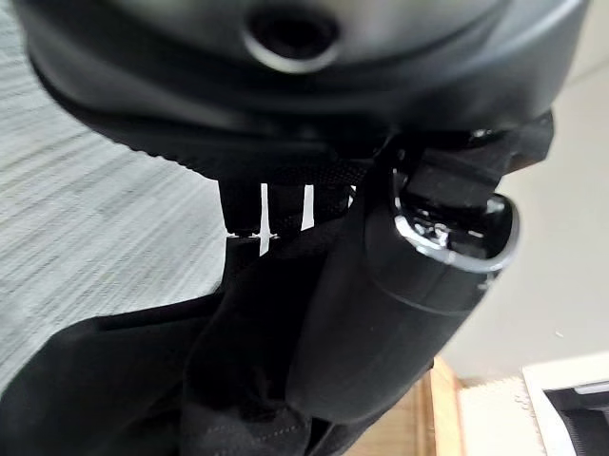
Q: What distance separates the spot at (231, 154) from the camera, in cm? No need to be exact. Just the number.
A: 6
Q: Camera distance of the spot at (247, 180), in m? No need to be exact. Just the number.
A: 0.08
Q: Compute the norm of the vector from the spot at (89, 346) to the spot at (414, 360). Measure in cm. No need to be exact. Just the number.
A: 8
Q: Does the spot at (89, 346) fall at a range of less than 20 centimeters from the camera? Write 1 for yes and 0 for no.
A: 1
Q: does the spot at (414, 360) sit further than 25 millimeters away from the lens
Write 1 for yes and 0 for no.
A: 1
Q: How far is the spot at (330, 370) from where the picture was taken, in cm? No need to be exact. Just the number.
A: 7
